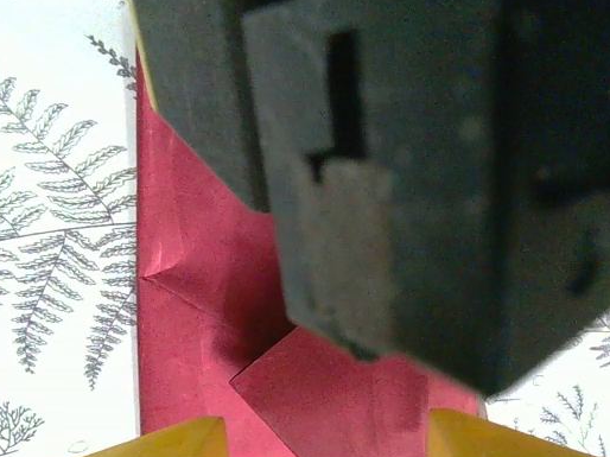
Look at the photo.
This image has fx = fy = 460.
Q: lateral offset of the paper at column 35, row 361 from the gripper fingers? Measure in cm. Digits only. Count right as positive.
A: -8.6
